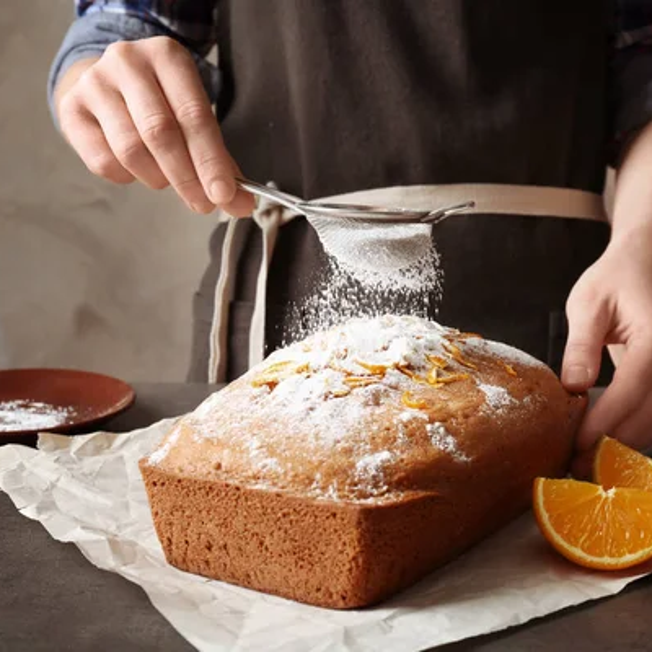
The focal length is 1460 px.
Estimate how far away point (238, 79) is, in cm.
103.5
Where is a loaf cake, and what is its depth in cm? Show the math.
Pixel: (359, 460)
Edges: (154, 522), (581, 398)
Size in pixels = √((581 − 154)² + (522 − 398)²) = 445 px
Actual size ≈ 21.8 cm
Distance from the camera = focal length × actual size ÷ size in pixels = 1460 × 21.8 ÷ 445 = 71.5 cm
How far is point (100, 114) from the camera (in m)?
0.826
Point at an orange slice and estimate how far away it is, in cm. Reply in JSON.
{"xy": [605, 522], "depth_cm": 71.8}
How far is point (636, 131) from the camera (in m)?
1.026
